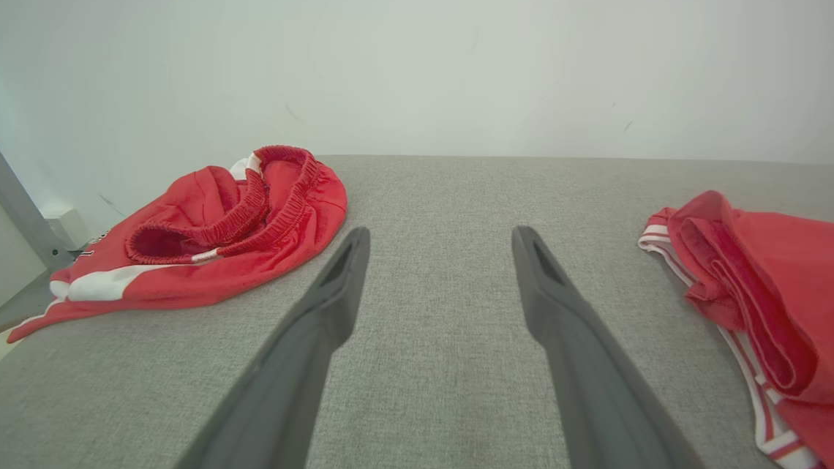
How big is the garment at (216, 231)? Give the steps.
Real span ≈ 25.2 cm
Edge pixels: (52, 301), (339, 180)
Apparent span = √((339 − 52)² + (301 − 180)²) = 311 px
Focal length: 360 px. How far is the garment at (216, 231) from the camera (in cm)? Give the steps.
Depth = focal length × real span / apparent span = 360 × 25.2 / 311 = 29.2 cm
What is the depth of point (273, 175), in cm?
33.1
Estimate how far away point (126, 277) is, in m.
0.236
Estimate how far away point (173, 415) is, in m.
0.192
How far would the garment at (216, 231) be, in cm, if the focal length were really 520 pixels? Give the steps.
Depth = focal length × real span / apparent span = 520 × 25.2 / 311 = 42.1 cm
